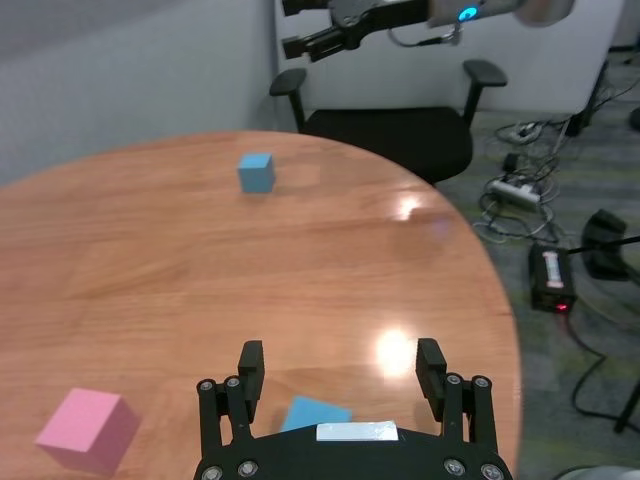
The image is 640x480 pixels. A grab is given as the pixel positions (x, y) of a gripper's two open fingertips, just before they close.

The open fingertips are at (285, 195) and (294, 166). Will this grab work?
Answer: No

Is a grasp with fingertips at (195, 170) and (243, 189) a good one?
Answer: No

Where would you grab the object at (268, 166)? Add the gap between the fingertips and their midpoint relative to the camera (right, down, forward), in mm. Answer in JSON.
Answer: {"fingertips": [[235, 181], [282, 181]], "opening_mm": 52, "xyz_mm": [-60, -67, 415]}

